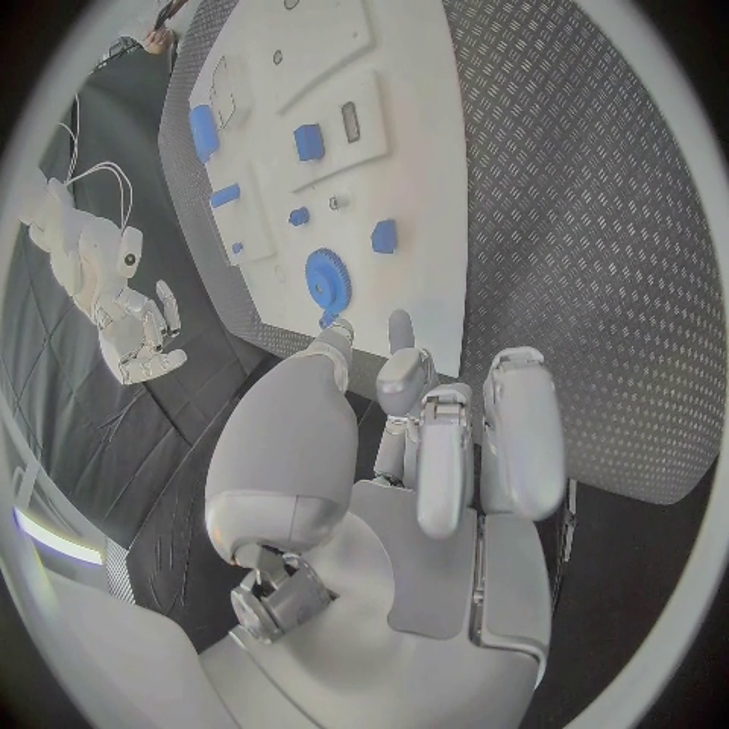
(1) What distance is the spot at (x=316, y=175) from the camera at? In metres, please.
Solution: 0.147
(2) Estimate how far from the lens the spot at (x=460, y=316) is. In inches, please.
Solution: 6.6
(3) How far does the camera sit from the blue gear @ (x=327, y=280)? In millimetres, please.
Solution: 203
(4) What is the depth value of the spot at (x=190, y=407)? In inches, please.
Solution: 35.2
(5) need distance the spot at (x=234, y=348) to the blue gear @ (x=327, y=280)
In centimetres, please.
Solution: 121.4
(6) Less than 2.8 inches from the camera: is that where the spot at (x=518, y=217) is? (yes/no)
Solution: no
